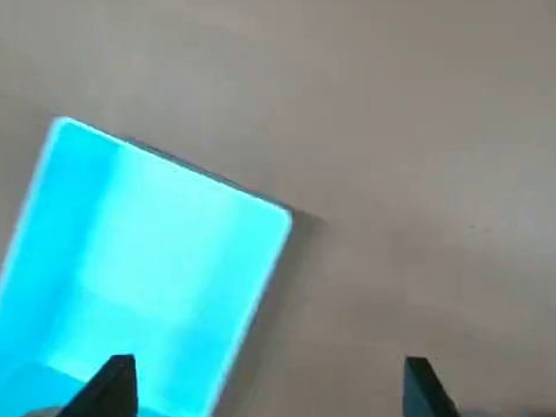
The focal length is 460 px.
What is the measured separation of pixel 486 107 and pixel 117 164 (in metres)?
0.426

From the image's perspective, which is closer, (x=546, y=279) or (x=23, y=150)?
(x=546, y=279)

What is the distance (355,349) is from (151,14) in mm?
455

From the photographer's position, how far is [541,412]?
0.531m

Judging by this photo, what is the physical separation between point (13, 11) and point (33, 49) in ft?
0.155

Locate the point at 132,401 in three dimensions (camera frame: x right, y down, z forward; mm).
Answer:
(-45, 59, 140)

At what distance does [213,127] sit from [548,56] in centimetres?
38.1

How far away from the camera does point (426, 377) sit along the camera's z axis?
0.119 meters

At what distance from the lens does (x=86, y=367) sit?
1.863ft

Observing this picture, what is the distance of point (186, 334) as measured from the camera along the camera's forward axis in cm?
55.8

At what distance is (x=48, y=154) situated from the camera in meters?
0.422

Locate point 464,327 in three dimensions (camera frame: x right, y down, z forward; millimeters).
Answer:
(222, 142, 528)

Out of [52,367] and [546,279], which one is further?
[52,367]

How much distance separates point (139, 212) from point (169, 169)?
0.205 ft

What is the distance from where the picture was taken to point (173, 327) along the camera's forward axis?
1.826ft

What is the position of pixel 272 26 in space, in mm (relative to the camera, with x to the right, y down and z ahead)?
(-6, -203, 509)

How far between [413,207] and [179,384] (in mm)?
358

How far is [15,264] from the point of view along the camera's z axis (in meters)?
0.437

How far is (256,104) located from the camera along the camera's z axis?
520 millimetres

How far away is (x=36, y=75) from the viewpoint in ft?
1.764
